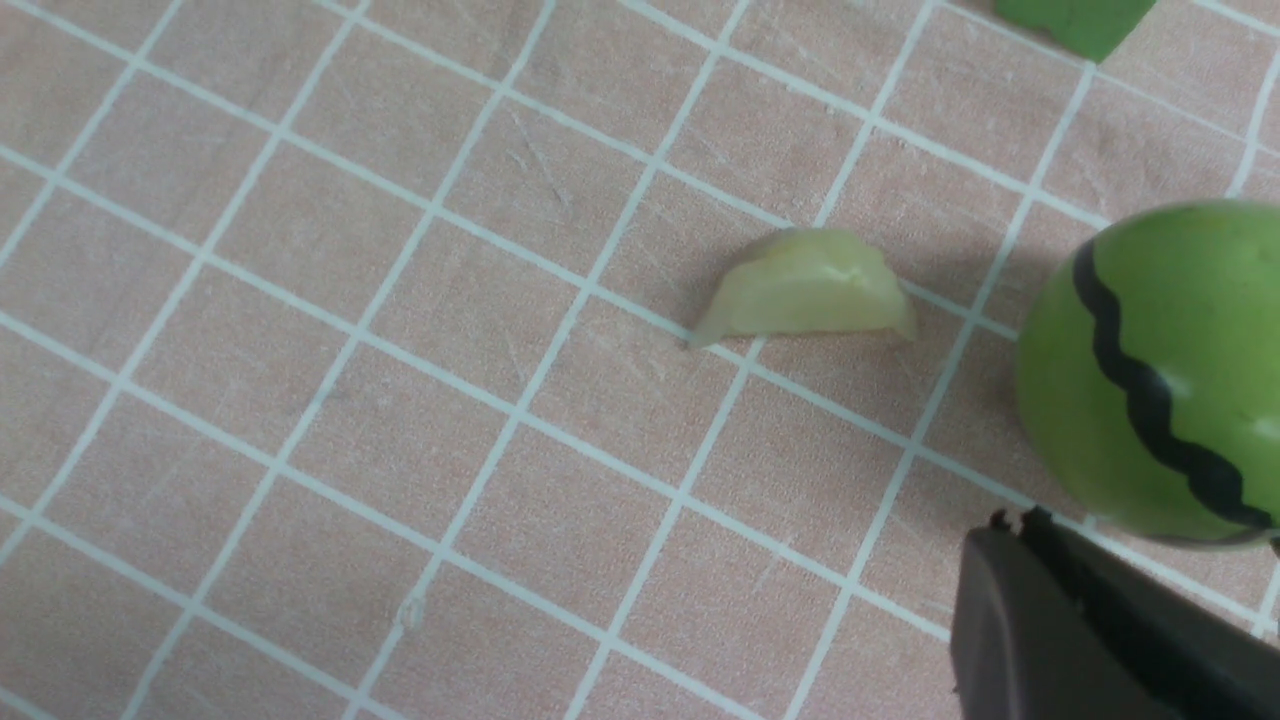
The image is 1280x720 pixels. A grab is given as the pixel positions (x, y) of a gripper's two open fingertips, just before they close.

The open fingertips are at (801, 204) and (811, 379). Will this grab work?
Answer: Yes

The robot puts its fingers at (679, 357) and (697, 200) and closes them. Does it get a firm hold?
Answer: No

